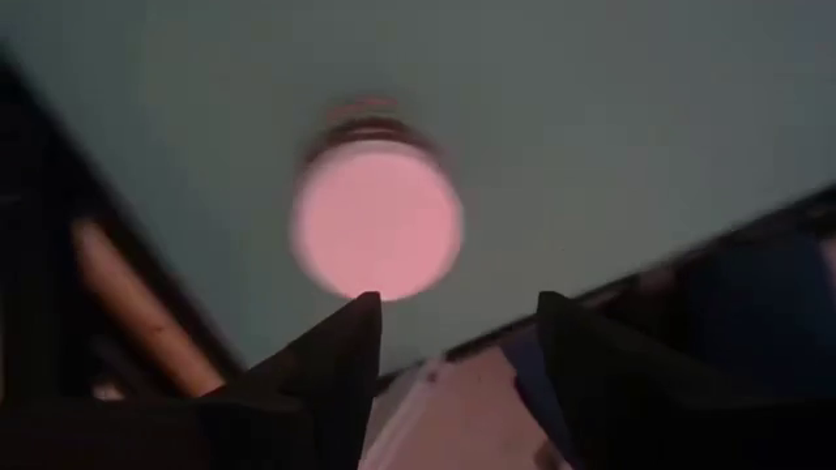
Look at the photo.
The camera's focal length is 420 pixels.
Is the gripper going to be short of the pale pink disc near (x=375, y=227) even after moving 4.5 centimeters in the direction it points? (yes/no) No.
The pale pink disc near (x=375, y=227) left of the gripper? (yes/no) Yes.
